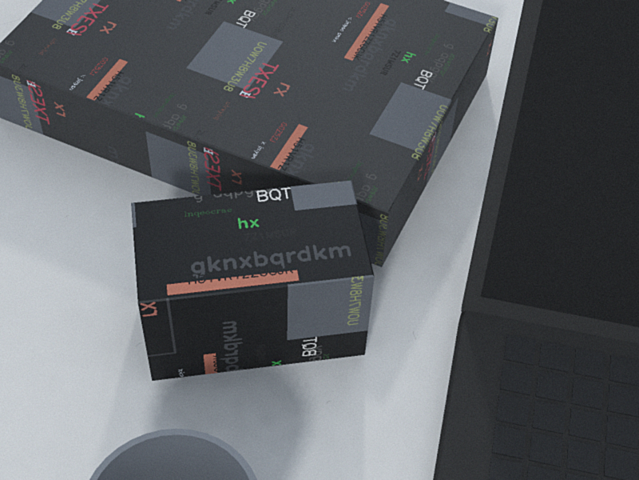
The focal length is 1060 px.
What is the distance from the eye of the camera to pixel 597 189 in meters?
0.56

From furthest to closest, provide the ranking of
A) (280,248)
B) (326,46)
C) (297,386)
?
(326,46), (297,386), (280,248)

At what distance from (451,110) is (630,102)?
13.7 cm

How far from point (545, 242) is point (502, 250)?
0.079 ft

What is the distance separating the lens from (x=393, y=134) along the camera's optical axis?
62.6 centimetres

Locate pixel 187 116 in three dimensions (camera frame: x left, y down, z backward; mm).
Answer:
(78, -73, -629)

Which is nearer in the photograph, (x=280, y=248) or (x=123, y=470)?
(x=123, y=470)

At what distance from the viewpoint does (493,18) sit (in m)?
0.69

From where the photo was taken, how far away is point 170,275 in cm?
52.9

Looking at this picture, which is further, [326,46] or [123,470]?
[326,46]

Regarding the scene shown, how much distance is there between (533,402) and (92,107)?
0.31 meters

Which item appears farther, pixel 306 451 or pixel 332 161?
pixel 332 161

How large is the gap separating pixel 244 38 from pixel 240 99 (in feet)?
0.18

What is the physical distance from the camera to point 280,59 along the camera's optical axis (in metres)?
0.66

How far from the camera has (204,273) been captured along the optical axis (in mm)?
530

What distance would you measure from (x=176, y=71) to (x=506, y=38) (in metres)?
0.25

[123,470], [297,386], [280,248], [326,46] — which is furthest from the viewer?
[326,46]

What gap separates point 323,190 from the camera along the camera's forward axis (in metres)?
0.57

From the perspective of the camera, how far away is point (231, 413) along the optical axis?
56.7cm

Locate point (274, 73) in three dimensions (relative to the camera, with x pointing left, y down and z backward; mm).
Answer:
(28, -102, -654)

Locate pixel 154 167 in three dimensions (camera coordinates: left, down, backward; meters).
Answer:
(0.102, -0.045, -0.657)

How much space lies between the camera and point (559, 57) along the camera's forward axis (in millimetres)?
543

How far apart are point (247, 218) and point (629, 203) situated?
0.20m
